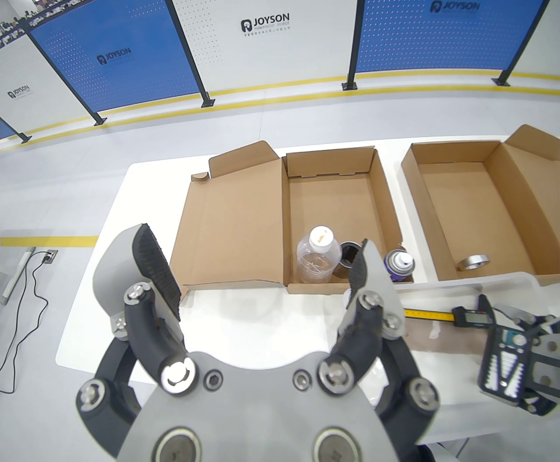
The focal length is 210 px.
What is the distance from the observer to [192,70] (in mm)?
2017

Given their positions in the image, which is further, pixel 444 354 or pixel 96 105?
pixel 96 105

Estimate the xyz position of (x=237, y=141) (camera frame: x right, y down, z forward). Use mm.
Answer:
(-248, -827, 1884)

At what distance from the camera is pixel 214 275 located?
17.11 inches

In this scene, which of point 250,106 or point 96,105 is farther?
point 96,105

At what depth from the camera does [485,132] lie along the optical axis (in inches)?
59.83

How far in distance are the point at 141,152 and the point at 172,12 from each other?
1214 mm

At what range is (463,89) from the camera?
178.0 centimetres

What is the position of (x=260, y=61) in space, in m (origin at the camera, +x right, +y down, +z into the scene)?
(-0.044, -1.637, 1.925)

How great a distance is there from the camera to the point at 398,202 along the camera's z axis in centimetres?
47.7

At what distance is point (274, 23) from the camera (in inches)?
64.59

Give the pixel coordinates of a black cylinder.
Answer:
(348, 257)

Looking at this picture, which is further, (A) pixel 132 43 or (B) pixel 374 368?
(A) pixel 132 43

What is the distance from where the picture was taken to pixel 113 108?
2.416 metres

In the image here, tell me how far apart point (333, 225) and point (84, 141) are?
3.095 meters

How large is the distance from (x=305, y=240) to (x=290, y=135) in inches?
68.56

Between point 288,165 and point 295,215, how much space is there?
0.130 metres

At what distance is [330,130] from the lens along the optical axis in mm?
1770

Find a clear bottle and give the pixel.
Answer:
(318, 257)

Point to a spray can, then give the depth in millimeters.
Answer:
(399,264), 315 millimeters

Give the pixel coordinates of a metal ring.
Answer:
(473,262)
